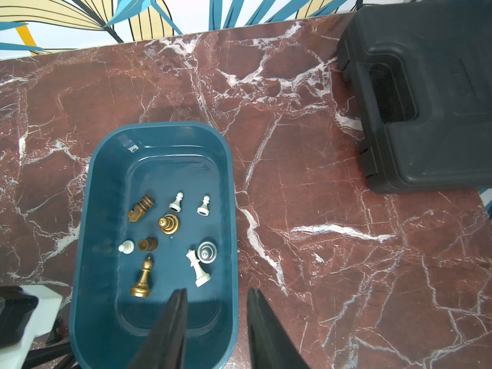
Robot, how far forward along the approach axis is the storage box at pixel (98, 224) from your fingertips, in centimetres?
13.6 cm from the fingertips.
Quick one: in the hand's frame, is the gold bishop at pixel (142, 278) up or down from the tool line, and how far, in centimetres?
Go 12.9 cm down.
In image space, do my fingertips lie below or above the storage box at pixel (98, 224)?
The fingertips appear below the storage box at pixel (98, 224) in the shot.
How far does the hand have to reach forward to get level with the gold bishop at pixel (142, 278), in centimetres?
Looks like 11.8 cm.
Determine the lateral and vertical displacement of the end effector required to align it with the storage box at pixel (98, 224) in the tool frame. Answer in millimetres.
Move the gripper 140 mm to the left and 64 mm down.
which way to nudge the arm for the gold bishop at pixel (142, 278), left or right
The gold bishop at pixel (142, 278)? left.
